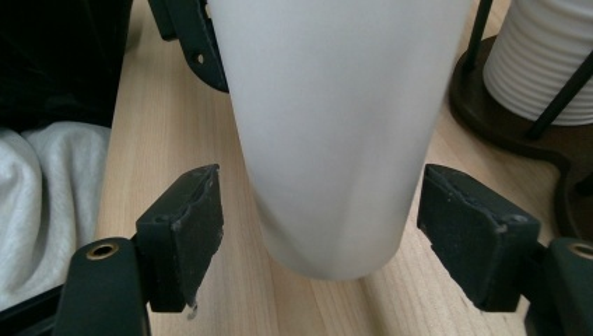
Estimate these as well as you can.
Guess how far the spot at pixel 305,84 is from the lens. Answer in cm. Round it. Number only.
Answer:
6
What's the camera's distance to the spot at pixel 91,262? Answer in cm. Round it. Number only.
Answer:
6
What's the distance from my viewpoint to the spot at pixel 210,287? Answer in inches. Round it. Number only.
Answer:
7
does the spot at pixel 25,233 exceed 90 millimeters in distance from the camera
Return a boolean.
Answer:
true
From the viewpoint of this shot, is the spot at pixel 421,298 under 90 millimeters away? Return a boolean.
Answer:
false
